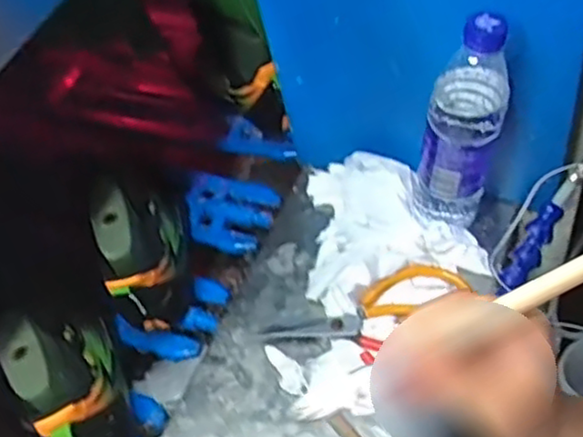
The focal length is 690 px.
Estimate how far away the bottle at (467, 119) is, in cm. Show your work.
Opposite edges: (493, 12), (432, 219)
Actual span ≈ 19.2 cm
Span in pixels = √((493 - 432)² + (219 - 12)²) = 216 px
Depth = focal length × actual span / span in pixels = 690 × 19.2 / 216 = 61.3 cm
